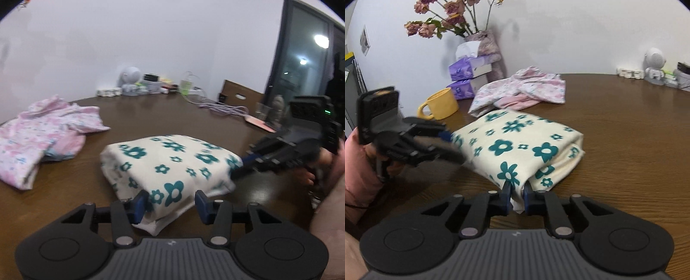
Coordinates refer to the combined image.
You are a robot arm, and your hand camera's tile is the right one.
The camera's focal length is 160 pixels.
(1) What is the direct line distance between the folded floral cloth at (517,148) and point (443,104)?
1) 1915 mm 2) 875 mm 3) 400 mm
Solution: 3)
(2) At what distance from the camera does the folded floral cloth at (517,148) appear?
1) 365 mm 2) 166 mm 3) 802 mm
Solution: 2)
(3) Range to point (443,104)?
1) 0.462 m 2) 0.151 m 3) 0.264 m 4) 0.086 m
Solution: 1)
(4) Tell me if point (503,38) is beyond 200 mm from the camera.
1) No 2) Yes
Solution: 2)
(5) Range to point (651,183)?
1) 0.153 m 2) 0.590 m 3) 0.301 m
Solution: 1)
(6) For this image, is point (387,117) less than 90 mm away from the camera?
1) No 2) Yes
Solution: 1)
